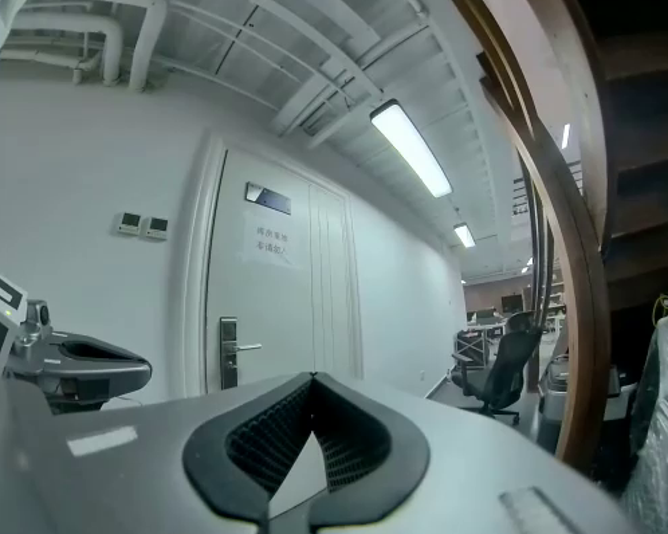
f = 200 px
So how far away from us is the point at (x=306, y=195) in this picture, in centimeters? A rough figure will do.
125 centimeters
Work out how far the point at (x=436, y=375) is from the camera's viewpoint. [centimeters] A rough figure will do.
225 centimeters
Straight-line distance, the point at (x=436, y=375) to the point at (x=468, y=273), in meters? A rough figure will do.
2.61 meters
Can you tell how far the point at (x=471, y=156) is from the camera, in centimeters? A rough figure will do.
168 centimeters
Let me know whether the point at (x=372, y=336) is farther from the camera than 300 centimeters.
no
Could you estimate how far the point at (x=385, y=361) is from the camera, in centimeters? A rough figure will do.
147 centimeters
